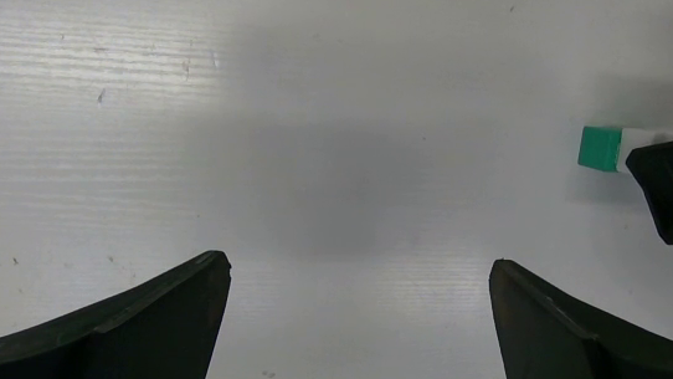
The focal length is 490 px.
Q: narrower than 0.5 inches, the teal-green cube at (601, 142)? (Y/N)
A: N
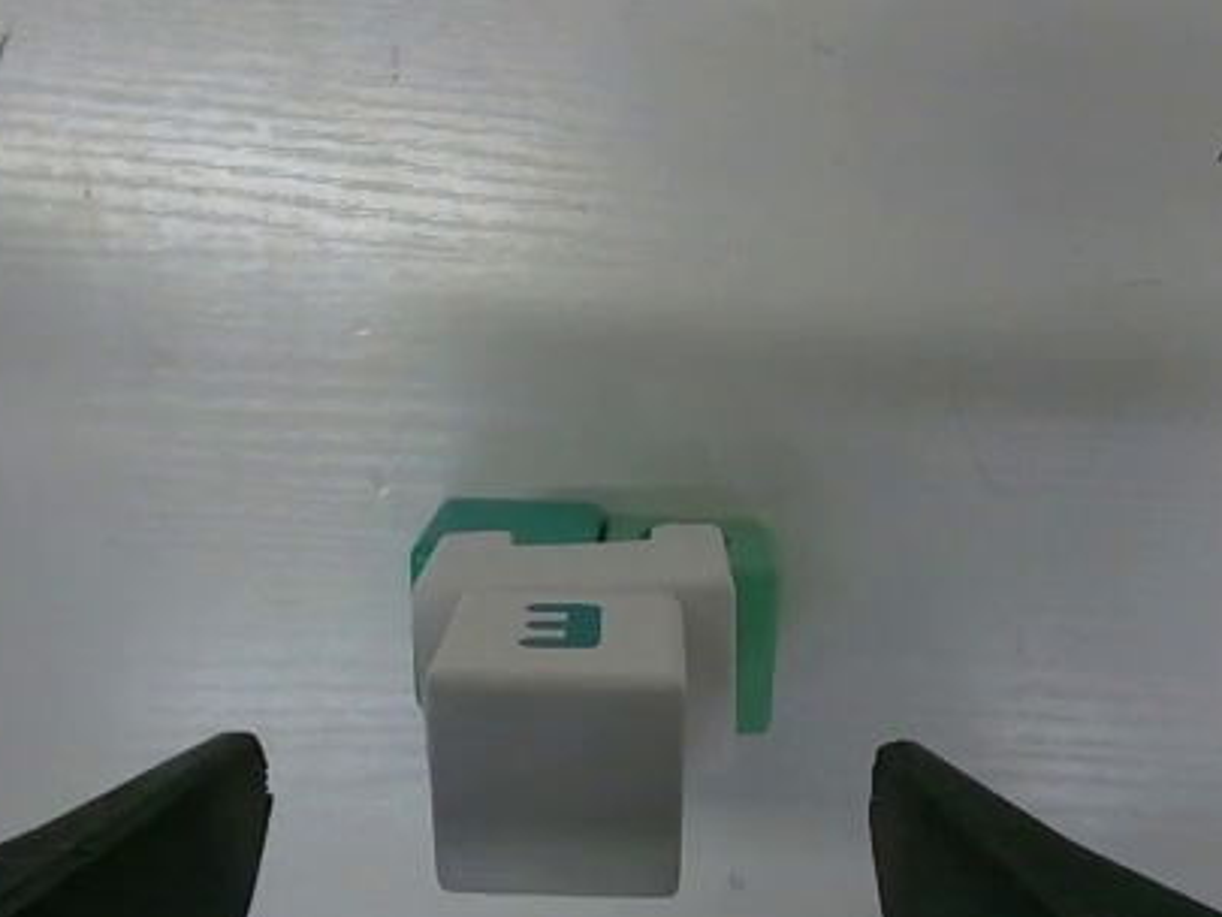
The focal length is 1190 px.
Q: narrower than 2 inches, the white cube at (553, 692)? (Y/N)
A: Y
